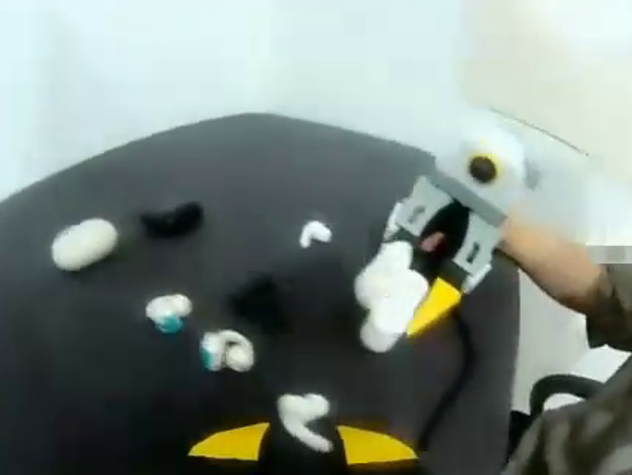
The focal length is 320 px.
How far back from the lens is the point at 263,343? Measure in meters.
0.177 m.

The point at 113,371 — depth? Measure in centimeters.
14.0 cm.

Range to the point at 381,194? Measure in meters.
0.399 m.

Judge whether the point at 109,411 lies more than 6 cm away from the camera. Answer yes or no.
Yes.

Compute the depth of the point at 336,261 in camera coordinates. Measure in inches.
10.2 in.

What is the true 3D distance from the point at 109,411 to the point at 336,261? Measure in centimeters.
19.9 cm.

